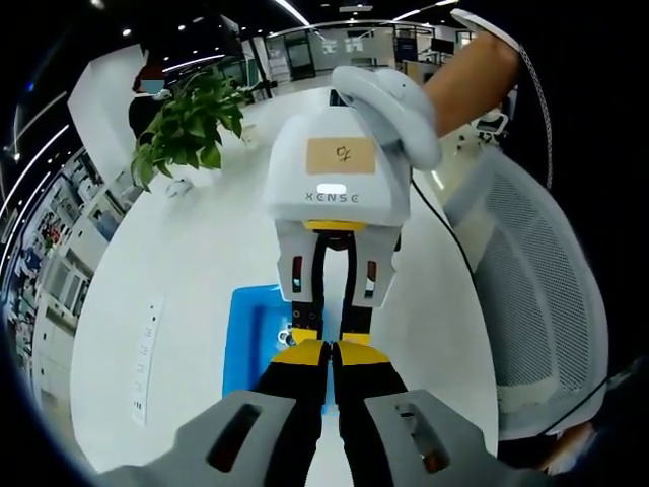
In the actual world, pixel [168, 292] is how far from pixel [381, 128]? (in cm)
47
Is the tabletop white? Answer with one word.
Yes
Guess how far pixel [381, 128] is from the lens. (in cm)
8
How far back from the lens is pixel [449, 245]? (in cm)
32
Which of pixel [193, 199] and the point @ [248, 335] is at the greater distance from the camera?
pixel [193, 199]
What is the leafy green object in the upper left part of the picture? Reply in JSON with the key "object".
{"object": "plant"}
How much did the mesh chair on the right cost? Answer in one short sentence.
The photo can't show what the chair cost.
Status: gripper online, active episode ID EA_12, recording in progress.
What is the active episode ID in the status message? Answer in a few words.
EA_12
